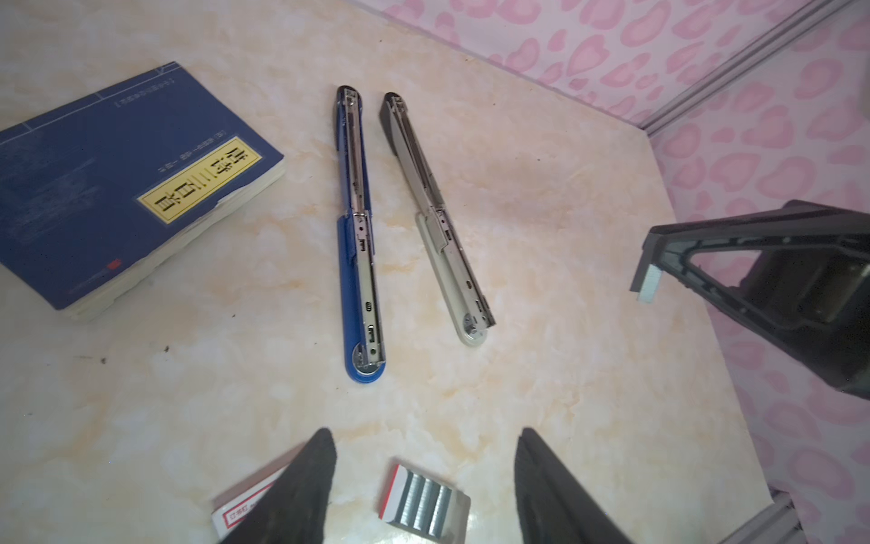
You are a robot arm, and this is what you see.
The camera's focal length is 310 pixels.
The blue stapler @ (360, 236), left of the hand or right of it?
left

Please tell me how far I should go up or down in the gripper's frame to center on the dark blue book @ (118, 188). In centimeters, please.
up by 3.7

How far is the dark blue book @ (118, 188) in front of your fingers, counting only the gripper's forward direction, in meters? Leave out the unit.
0.171

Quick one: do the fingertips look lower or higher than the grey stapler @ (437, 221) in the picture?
lower

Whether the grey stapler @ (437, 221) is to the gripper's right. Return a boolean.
true

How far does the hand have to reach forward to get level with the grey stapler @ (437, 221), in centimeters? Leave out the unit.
26.2

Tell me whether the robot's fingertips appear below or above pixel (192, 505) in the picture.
above

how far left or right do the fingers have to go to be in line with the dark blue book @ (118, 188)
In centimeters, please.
left by 22.6

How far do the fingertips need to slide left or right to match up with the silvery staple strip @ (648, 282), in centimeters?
right by 13.3

